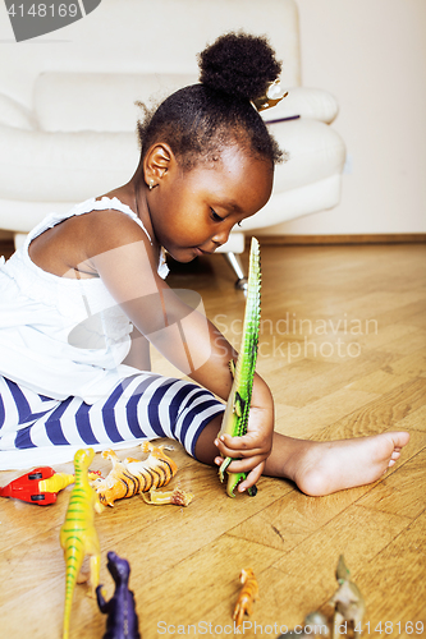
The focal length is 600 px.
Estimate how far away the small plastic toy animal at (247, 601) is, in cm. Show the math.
Endpoints: (249, 567), (238, 627)
Real span ≈ 4.7 cm
Span in pixels = √((249 − 238)² + (627 − 567)²) = 61 px
Distance = focal length × real span ÷ span in pixels = 600 × 4.7 ÷ 61 = 46.2 cm
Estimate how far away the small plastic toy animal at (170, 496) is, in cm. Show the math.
Endpoints: (140, 494), (193, 496)
Real span ≈ 5.7 cm
Span in pixels = √((193 − 140)² + (496 − 494)²) = 53 px
Distance = focal length × real span ÷ span in pixels = 600 × 5.7 ÷ 53 = 64.5 cm
